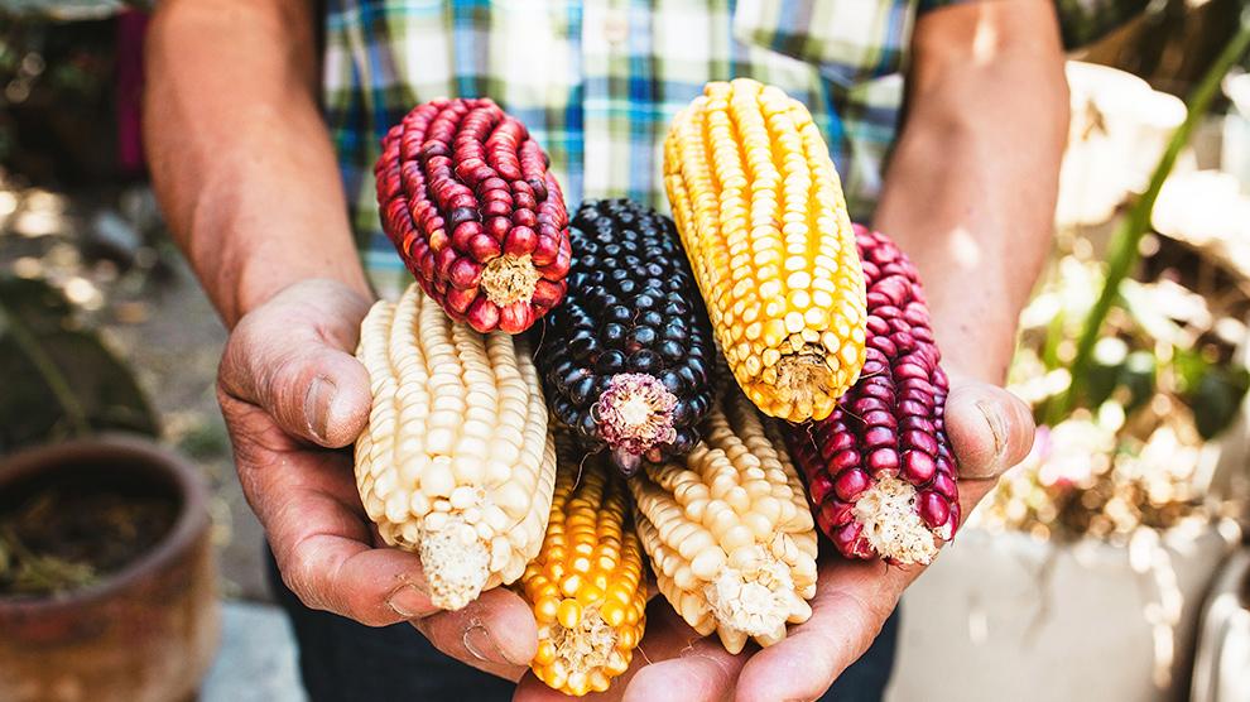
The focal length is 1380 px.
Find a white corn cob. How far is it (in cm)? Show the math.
Pixel: (452, 447)
Endpoints: (414, 285), (485, 588)
Span in pixels = √((485 - 414)² + (588 - 285)²) = 311 px
True span ≈ 10.1 cm
Distance from the camera = focal length × true span / span in pixels = 1380 × 10.1 / 311 = 44.8 cm
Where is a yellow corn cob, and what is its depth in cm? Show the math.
Pixel: (768, 245)
Endpoints: (722, 83), (818, 417)
Span in pixels = √((818 - 722)² + (417 - 83)²) = 348 px
True span ≈ 12.0 cm
Distance from the camera = focal length × true span / span in pixels = 1380 × 12.0 / 348 = 47.6 cm
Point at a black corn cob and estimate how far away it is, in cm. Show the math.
Pixel: (629, 339)
Endpoints: (619, 200), (636, 467)
Span in pixels = √((636 - 619)² + (467 - 200)²) = 268 px
True span ≈ 9.0 cm
Distance from the camera = focal length × true span / span in pixels = 1380 × 9.0 / 268 = 46.3 cm
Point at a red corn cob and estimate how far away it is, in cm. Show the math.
Pixel: (886, 429)
Endpoints: (879, 556), (892, 243)
Span in pixels = √((892 - 879)² + (556 - 243)²) = 313 px
True span ≈ 10.5 cm
Distance from the camera = focal length × true span / span in pixels = 1380 × 10.5 / 313 = 46.3 cm
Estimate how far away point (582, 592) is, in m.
0.45
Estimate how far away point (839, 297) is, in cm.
45.3
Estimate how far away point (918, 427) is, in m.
0.46
